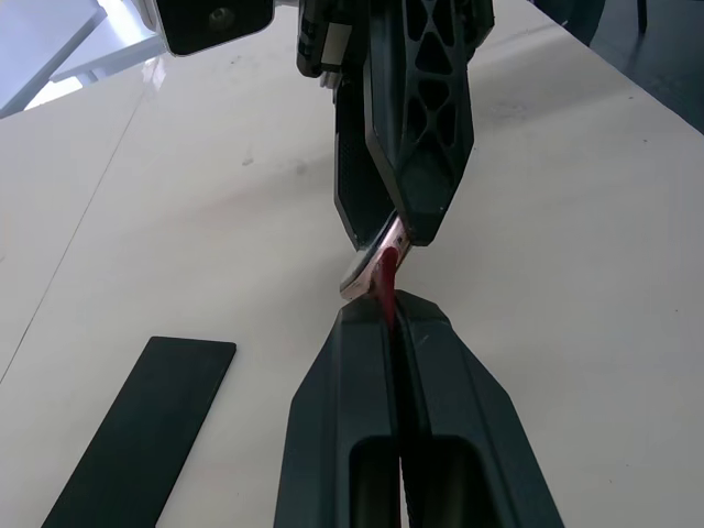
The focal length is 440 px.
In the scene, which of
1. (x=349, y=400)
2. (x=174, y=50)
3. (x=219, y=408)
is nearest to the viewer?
(x=349, y=400)

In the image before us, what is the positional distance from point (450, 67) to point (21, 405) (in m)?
0.282

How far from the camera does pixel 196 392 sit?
20.7 cm

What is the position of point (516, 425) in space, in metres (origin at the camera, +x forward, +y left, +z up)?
(0.063, -0.025, -0.024)

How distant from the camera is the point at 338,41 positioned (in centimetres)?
14.4

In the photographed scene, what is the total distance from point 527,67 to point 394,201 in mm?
266

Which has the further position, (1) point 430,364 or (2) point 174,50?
(2) point 174,50

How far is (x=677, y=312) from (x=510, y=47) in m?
0.257

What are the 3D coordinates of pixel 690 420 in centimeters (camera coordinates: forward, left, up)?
(13.8, -11.2, -5.1)

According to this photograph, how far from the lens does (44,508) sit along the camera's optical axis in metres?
0.194

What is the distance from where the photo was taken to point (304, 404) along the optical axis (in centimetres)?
6.7

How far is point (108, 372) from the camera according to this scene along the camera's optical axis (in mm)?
239

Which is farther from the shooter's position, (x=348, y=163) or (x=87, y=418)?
(x=87, y=418)

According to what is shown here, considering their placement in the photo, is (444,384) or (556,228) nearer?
(444,384)

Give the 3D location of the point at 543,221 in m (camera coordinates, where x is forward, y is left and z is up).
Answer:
(0.212, -0.098, 0.022)

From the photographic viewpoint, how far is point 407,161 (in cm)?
10.7

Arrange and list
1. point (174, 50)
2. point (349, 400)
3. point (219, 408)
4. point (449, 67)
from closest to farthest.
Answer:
point (349, 400)
point (449, 67)
point (174, 50)
point (219, 408)

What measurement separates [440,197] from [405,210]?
0.010 m

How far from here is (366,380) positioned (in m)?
0.066

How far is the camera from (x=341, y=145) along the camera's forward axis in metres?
0.164

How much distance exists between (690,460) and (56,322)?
0.340 m

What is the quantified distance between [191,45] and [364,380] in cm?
13.2

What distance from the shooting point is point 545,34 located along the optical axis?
33.3 cm
